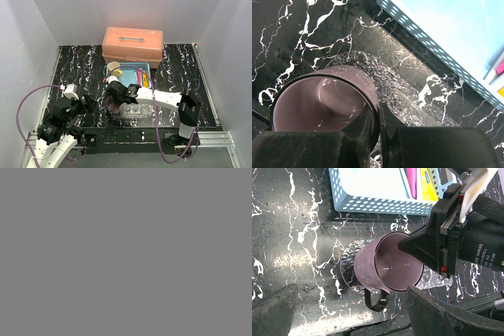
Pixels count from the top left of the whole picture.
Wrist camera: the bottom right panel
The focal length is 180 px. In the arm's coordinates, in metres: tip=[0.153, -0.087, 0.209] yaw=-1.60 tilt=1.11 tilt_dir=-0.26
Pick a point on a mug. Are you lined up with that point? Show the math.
Mug: pixel (367, 265)
Going straight down, the gripper lands at: (306, 295)
Error right in the image ≈ 0.069 m
Error up in the image ≈ 0.042 m
Image right, in the arm's axes = (cos(yaw), sin(yaw)) = (cos(-1.60), sin(-1.60)) = (-0.029, -1.000)
Image up, in the arm's axes = (-sin(yaw), cos(yaw)) = (1.000, -0.029)
Move = error right × image right + error up × image up = 0.069 × (-0.029, -1.000) + 0.042 × (1.000, -0.029) = (0.040, -0.070) m
Target = tip + move = (0.153, -0.087) + (0.040, -0.070) = (0.193, -0.157) m
Distance to move = √(0.040² + (-0.070)²) = 0.081 m
Lined up (within 0.02 m)? 0.081 ≥ 0.02, so no
